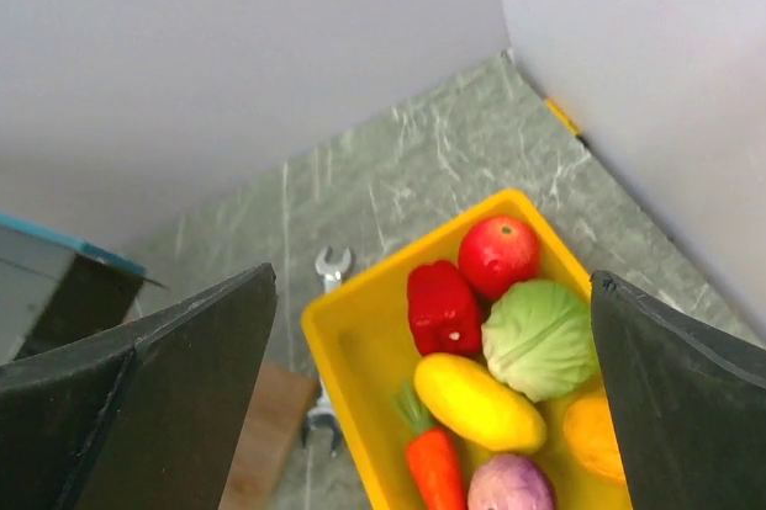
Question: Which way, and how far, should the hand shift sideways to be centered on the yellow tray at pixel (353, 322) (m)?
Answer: Left: 0.090 metres.

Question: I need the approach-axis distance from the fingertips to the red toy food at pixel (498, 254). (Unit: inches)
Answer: 7.9 inches.

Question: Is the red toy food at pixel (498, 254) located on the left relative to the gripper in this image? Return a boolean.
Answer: False

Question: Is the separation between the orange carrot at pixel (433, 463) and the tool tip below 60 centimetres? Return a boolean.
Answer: True

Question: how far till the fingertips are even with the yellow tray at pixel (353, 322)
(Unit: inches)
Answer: 7.0 inches.

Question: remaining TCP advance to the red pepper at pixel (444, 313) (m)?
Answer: 0.155 metres.

